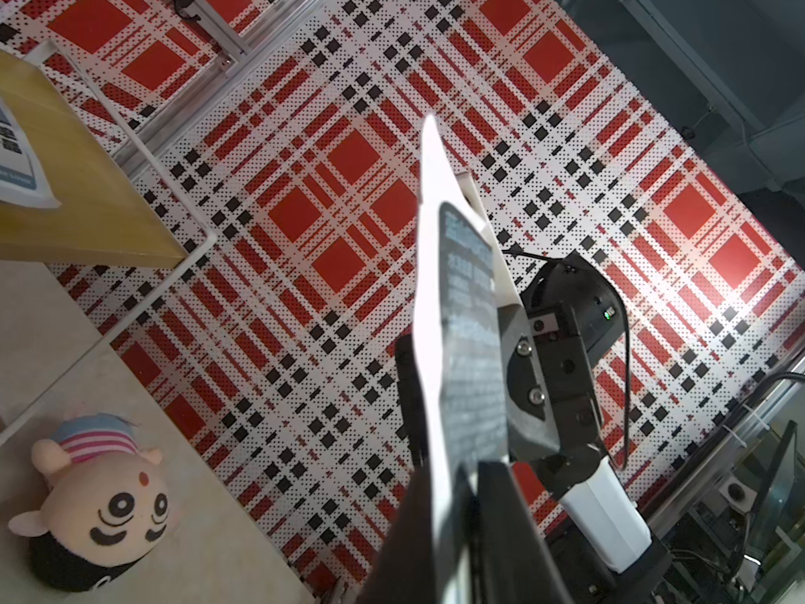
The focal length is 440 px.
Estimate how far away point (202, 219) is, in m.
0.766
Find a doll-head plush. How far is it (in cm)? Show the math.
Position in the image: (99, 522)
Edges: (45, 439), (133, 564)
Span in pixels = √((133 - 45)² + (564 - 439)²) = 153 px
True span ≈ 14.8 cm
Depth = focal length · true span / span in pixels = 440 · 14.8 / 153 = 42.6 cm
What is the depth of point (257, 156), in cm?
77.8
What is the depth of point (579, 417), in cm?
22.1
